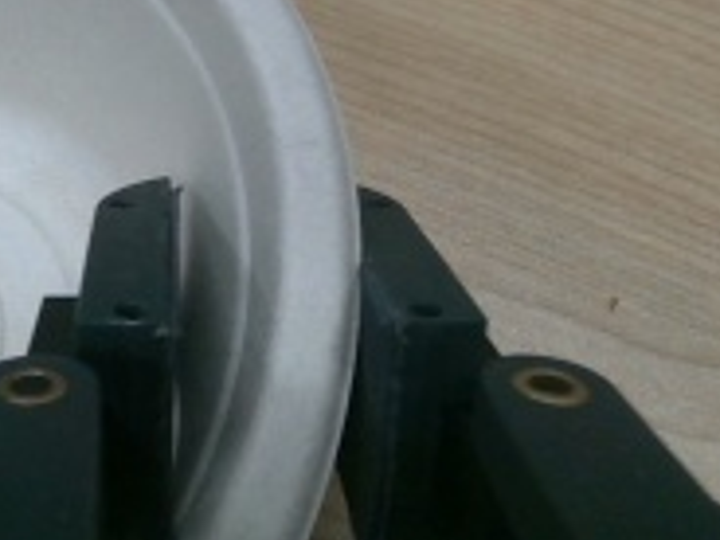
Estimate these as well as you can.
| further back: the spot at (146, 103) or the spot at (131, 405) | The spot at (146, 103). |
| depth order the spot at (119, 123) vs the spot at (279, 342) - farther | The spot at (119, 123). |
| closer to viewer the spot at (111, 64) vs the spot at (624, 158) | The spot at (111, 64). |
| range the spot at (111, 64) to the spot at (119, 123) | 0.9 cm. |
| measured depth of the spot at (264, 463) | 7.1 cm. |
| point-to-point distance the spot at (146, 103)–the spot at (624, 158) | 7.5 cm. |
